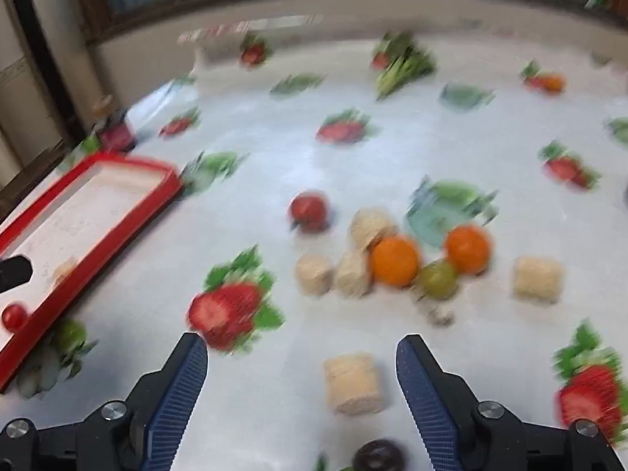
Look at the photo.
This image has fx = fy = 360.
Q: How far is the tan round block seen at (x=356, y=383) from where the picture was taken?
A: 17.6 cm
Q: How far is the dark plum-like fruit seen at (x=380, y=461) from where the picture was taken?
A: 14.9 cm
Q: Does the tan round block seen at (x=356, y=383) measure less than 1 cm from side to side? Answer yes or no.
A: no
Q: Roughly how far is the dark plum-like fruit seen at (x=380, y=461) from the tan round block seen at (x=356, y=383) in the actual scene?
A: 4.4 cm
